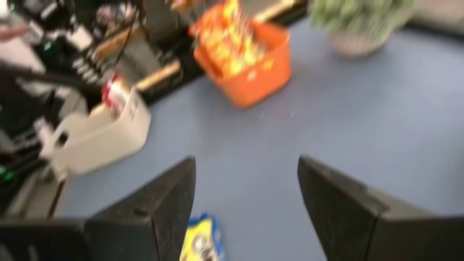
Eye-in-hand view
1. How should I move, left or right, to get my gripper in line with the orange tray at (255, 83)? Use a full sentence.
To grasp the orange tray at (255, 83), the jaws have to slide right.
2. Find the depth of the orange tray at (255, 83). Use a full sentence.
Judging by eye, the orange tray at (255, 83) is 38.6 cm from the camera.
